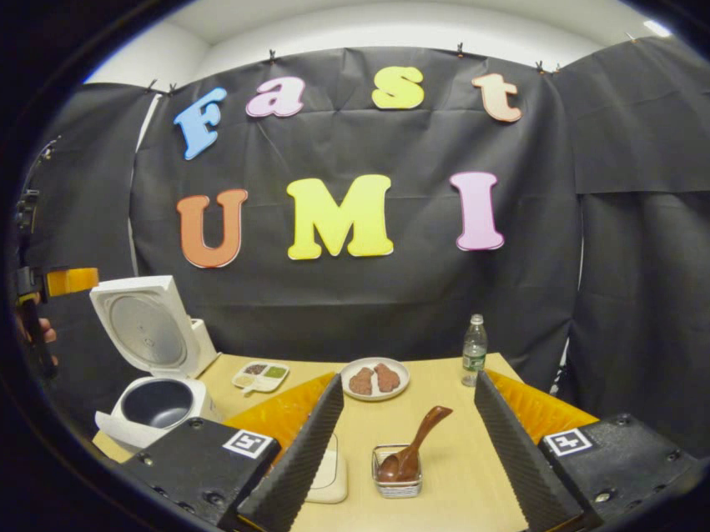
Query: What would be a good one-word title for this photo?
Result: Mealtime
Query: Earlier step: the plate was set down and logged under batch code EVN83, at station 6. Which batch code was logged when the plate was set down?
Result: Batch code EVN83
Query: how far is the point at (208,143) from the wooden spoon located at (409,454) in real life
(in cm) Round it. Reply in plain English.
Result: Roughly 126 cm in a straight line.
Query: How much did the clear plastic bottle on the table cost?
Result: Can't tell from the photo.
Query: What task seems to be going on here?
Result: Someone seems to be using a gripper for a food preparation or serving task at a table.
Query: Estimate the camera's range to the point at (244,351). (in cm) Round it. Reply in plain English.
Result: Maybe 96 cm.
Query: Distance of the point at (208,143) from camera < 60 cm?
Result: No
